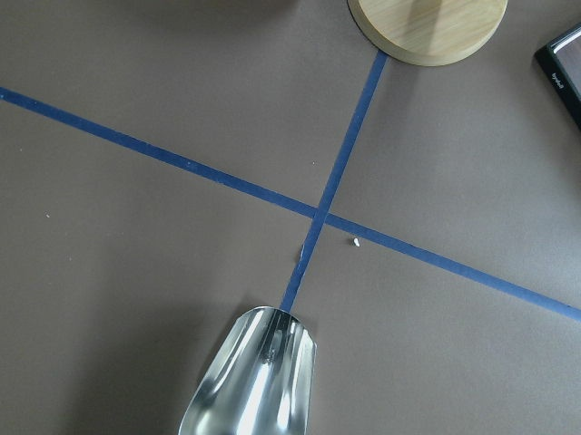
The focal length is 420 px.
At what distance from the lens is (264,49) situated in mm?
368

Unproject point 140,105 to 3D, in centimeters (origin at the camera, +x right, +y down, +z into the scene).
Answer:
(-12.9, -9.5, 35.9)

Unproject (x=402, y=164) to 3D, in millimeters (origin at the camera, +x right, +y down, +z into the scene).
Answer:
(99, -46, 375)

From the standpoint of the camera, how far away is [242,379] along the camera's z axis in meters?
0.33

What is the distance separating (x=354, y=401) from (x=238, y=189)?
0.690ft

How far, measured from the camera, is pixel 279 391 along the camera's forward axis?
0.34 m

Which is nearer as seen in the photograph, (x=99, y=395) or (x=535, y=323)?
(x=99, y=395)

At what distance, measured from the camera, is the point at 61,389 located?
13.67 inches

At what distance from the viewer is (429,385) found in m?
0.37

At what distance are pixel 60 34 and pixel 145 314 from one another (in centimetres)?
24.9

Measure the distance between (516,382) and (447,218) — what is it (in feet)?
0.53

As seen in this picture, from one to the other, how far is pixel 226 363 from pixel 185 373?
0.144ft

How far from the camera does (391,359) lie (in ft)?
1.21

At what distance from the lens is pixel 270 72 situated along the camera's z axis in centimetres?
36.8

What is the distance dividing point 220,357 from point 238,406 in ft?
0.13

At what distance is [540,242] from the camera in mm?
383

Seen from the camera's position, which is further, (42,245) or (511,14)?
(511,14)

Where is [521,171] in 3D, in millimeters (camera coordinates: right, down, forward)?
(210, -41, 384)

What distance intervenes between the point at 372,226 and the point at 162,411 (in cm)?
23.9

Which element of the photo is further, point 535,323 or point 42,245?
point 535,323

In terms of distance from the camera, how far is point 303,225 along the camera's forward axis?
1.204ft
